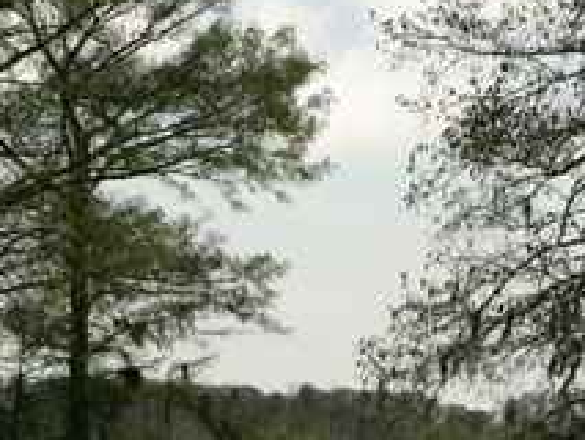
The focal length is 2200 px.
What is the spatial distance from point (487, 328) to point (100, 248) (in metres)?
11.6

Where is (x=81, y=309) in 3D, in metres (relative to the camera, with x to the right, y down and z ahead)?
(-3.38, 1.43, 35.17)

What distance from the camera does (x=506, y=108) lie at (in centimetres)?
2107

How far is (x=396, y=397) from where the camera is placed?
69.2 feet

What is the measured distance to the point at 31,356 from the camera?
3384 centimetres

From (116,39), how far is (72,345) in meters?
5.00

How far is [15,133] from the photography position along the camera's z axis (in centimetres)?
3093

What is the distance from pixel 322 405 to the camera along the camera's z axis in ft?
246

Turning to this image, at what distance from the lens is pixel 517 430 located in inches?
821

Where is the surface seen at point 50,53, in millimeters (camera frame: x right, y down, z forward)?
(-3804, -2620, 34535)

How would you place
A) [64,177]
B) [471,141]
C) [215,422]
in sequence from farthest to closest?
[215,422] → [64,177] → [471,141]

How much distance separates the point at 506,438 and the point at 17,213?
407 inches

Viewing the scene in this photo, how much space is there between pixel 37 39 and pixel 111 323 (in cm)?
551

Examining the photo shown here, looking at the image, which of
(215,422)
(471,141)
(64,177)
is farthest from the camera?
(215,422)

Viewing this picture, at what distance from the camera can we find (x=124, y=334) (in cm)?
3651

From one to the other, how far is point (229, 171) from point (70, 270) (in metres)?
4.78

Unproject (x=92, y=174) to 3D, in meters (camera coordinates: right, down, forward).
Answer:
(-2.88, -0.65, 31.54)

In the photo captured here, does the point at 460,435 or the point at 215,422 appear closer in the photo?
the point at 460,435

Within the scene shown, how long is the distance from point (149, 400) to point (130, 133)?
5726mm

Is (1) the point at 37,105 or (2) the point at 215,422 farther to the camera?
(2) the point at 215,422

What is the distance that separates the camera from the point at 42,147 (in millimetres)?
32145

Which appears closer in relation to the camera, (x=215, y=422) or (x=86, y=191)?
(x=86, y=191)

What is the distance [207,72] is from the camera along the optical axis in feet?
115
